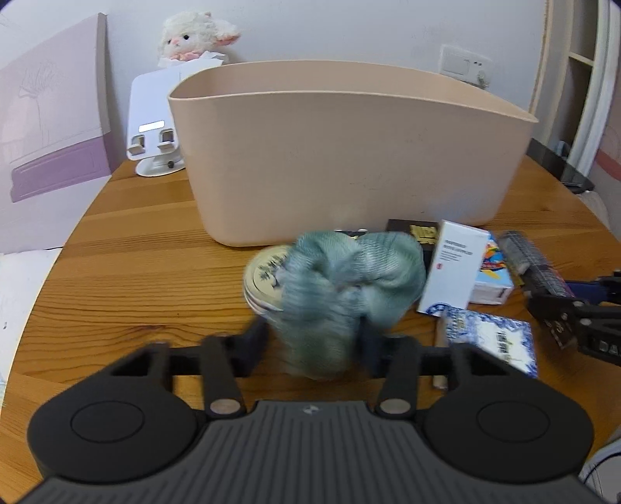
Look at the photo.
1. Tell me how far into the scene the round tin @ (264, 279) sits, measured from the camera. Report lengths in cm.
About 17.3 cm from the camera.
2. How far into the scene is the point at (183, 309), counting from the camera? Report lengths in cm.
About 18.0 cm.
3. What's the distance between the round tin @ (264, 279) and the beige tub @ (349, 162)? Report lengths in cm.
Roughly 8.8 cm in a straight line.
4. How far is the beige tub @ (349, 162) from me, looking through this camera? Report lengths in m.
I'd estimate 0.171 m.
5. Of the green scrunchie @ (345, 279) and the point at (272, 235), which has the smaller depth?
the green scrunchie @ (345, 279)
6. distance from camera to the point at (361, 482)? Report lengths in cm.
Looks like 3.8 cm.
